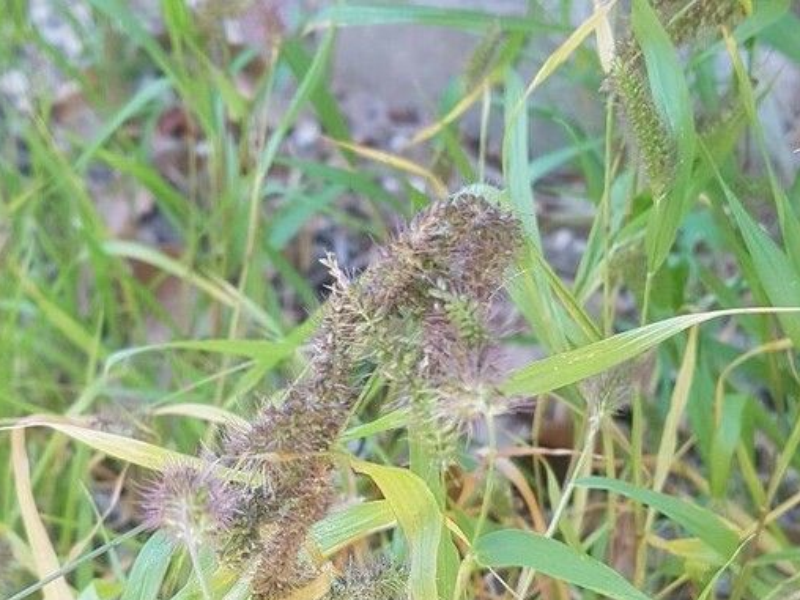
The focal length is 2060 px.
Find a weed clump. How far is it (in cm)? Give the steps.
Pixel: (309, 419)
Edge pixels: (233, 564), (498, 208)
Size in pixels = sqrt((498 - 233)**2 + (564 - 208)**2) = 444 px
Actual size ~ 10.7 cm
Depth = focal length * actual size / size in pixels = 2060 * 10.7 / 444 = 49.6 cm
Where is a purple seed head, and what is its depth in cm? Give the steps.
Pixel: (188, 503)
Edge pixels: (142, 496), (235, 509)
Size in pixels = sqrt((235 - 142)**2 + (509 - 496)**2) = 94 px
Actual size ~ 2.2 cm
Depth = focal length * actual size / size in pixels = 2060 * 2.2 / 94 = 48.2 cm
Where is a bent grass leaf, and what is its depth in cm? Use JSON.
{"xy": [616, 351], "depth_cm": 53.4}
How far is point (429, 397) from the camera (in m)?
0.487
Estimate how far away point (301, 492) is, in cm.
49.8
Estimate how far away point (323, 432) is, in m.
0.493
